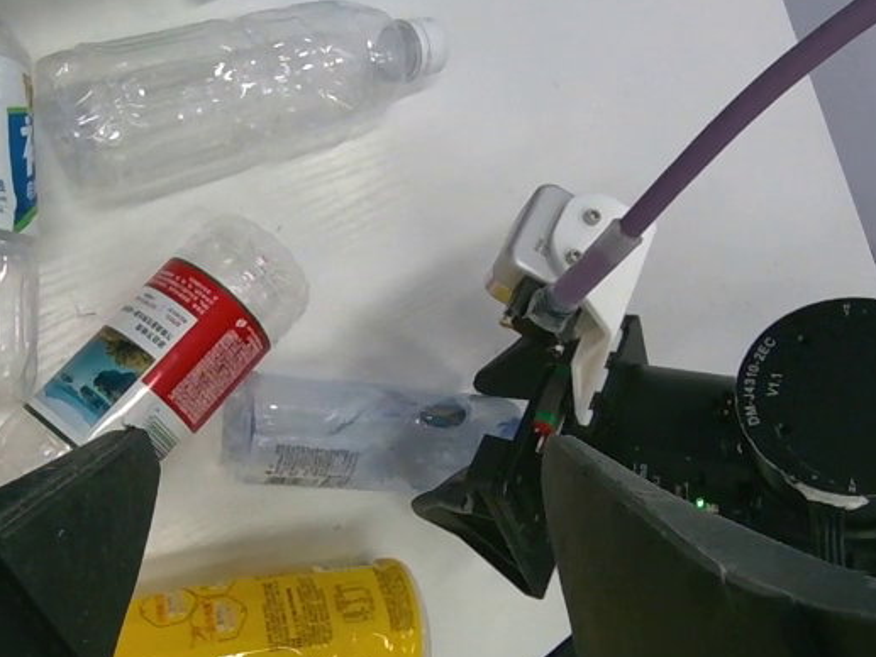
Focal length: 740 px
(1) Left or right of the claw is the red-labelled bottle near [166, 349]? Tell me briefly.
Solution: Going by the photo, left.
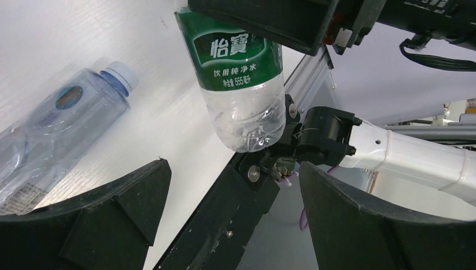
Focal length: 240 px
(2) Left or right of the claw is the blue-capped bottle near [62, 118]? Tell me briefly.
Solution: Going by the photo, left.
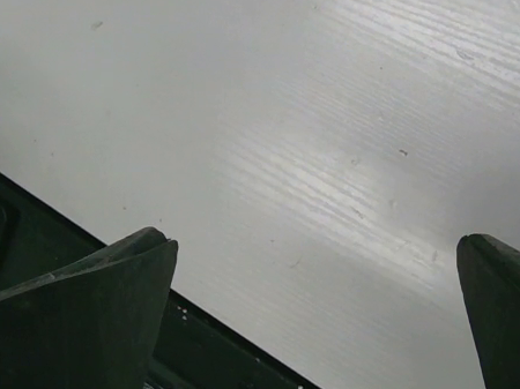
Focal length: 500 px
(3) Left or right of the claw is the dark rail near [217, 366]? Tell me briefly.
Solution: Going by the photo, left.
